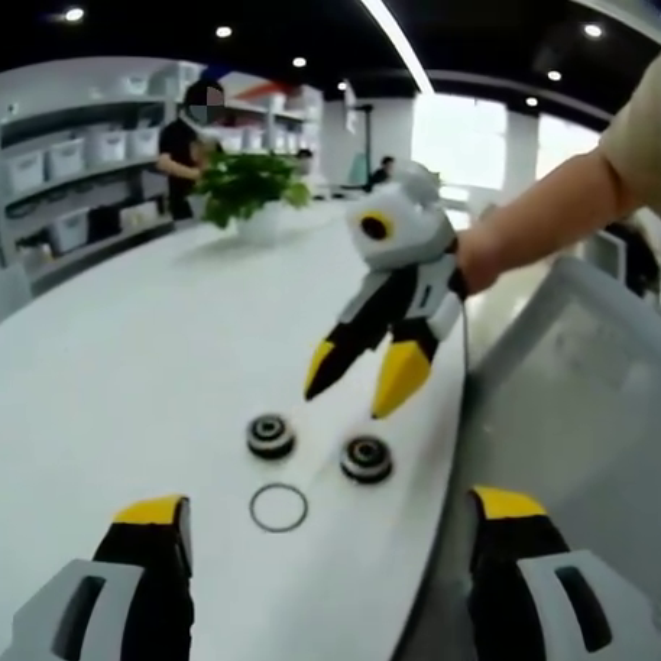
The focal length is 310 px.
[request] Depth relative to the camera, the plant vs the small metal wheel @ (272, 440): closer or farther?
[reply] farther
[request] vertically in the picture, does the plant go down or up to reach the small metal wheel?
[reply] down
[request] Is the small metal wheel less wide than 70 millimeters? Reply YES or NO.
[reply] YES.
